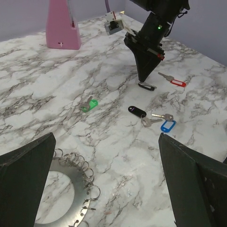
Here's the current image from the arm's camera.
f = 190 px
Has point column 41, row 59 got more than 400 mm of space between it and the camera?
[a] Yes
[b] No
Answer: a
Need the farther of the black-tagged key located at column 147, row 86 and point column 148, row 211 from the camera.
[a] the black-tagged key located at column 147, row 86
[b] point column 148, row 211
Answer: a
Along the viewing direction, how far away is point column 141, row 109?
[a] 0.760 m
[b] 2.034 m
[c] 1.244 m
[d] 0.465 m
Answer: d
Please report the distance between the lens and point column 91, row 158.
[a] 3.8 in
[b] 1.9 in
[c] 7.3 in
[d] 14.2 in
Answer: d
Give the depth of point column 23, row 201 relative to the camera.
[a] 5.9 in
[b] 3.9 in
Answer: b
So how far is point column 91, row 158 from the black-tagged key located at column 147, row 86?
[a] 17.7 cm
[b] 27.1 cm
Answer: b
